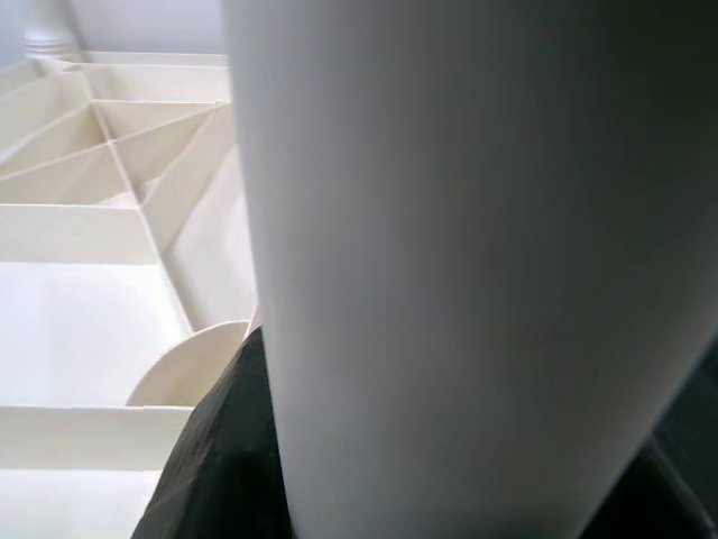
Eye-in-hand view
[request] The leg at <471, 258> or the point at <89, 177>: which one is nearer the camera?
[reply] leg at <471, 258>
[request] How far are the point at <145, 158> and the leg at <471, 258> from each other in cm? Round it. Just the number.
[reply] 35
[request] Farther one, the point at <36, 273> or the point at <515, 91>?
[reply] point at <36, 273>
